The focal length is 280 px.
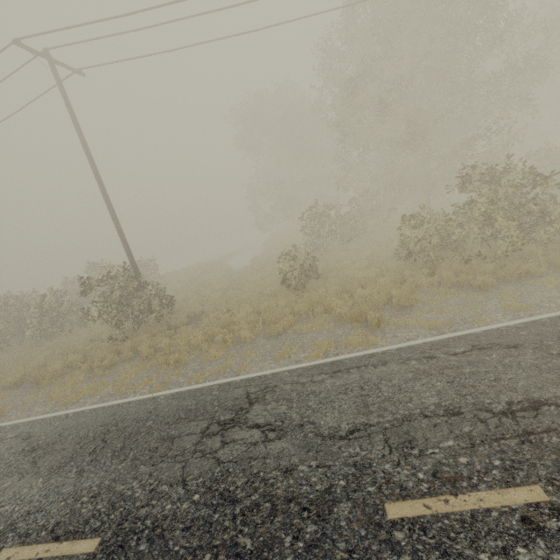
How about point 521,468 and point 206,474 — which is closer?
point 521,468

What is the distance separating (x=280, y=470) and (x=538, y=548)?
9.88 feet

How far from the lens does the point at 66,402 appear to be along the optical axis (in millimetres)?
8805

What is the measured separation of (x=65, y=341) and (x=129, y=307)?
4970 mm

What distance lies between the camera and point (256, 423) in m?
5.48

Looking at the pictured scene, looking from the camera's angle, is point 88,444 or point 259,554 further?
point 88,444

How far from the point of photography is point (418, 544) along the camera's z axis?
3.04 metres

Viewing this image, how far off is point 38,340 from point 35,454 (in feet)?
41.3

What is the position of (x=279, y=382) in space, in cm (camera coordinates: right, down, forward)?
(-1, 242, 658)

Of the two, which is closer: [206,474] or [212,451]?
[206,474]

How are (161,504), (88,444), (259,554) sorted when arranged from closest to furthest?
1. (259,554)
2. (161,504)
3. (88,444)

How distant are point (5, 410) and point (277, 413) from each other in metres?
10.5

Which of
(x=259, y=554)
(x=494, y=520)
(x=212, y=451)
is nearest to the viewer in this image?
(x=494, y=520)

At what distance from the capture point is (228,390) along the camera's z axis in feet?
22.5

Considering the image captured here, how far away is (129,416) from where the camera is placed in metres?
6.93

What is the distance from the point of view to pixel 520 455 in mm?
3602

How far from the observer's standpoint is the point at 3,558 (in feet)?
13.8

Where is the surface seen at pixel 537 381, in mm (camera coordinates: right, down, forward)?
(4238, 1662, 4605)

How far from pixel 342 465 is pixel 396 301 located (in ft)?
19.3

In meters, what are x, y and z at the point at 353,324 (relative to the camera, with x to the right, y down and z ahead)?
(2.28, 1.36, 8.62)

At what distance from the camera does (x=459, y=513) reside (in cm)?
320

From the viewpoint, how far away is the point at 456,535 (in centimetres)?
302

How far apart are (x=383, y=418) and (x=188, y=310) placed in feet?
39.5
